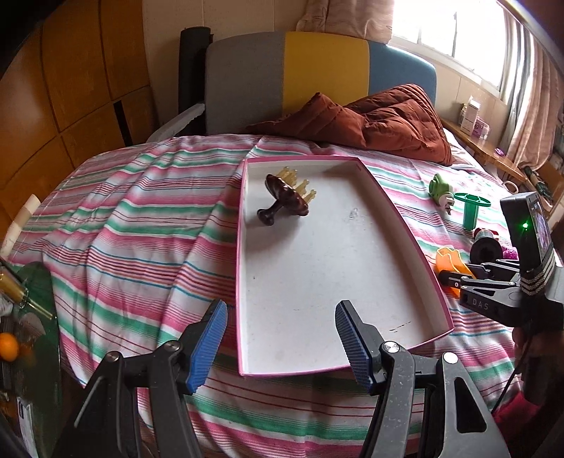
**Question:** What's the length of the vector from the surface at (x=131, y=148) to the surface at (x=213, y=397)?
**Answer:** 67.8 cm

**Question:** From the camera, how far is the surface at (x=213, y=397)?
**Answer:** 13.8 cm

**Question:** Guess how far the surface at (x=174, y=309) is from the lens.
**Answer:** 18.3 cm

**Question:** Seen from the camera, which is farther off, the surface at (x=348, y=398) or the surface at (x=131, y=148)?
**Answer:** the surface at (x=131, y=148)

**Question:** Along the viewing direction, how far away is the surface at (x=320, y=321)?
**Answer:** 18.3 cm

**Question:** Camera-to-surface at (x=213, y=341) range?
**Answer:** 9.2 cm

**Question:** How far into the scene is the surface at (x=273, y=131), counting from the camera?
**Answer:** 43.8 cm

**Question:** How far apart are the surface at (x=174, y=309) and the surface at (x=213, y=341) in real space, point to point?
**Answer:** 11.5 cm

